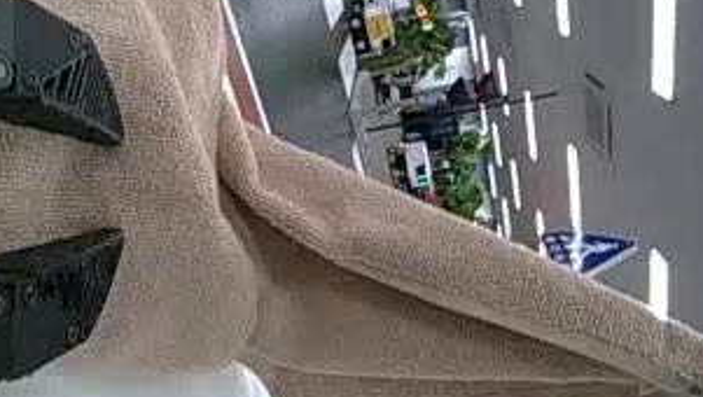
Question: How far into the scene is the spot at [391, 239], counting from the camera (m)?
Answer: 0.244

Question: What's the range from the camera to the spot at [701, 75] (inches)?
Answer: 136.7

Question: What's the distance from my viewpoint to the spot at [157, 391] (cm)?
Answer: 28.7

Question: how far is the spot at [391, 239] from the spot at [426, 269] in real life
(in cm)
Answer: 2.1

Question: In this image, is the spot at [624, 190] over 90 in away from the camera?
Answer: yes

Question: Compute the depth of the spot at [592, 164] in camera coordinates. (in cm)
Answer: 607.8

